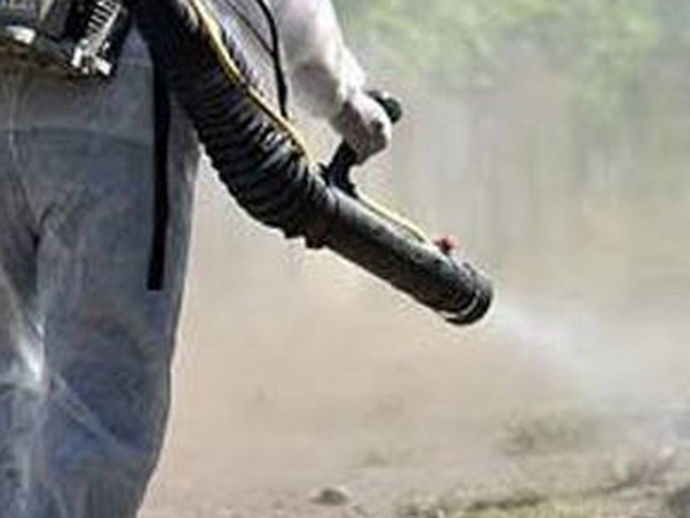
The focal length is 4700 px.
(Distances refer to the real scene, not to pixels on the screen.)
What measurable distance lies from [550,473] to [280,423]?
354cm

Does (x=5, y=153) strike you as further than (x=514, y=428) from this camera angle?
No

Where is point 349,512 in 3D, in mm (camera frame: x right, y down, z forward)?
(15, 787, 14667)

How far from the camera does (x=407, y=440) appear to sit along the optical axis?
61.6 feet

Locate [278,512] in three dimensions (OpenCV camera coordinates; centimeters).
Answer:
(-21, 78, 1456)

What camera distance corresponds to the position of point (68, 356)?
8.72m

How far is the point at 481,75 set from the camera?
5407 centimetres

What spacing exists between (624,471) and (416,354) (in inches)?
403

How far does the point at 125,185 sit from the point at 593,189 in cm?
6558

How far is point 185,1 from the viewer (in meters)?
8.47

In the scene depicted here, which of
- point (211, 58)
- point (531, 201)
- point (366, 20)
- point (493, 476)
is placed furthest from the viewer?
point (531, 201)

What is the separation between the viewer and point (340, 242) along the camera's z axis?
358 inches

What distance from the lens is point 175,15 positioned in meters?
8.43

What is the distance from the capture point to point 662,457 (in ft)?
53.3

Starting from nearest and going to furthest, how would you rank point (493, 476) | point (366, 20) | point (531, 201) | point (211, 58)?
point (211, 58) < point (493, 476) < point (366, 20) < point (531, 201)

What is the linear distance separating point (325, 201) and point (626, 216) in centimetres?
6417

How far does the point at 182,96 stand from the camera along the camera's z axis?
854cm

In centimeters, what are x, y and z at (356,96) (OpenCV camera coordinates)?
(2, -33, 953)

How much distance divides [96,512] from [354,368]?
52.6 ft

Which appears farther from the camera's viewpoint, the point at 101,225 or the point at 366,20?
the point at 366,20

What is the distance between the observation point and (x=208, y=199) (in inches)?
1152

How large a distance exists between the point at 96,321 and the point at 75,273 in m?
0.10
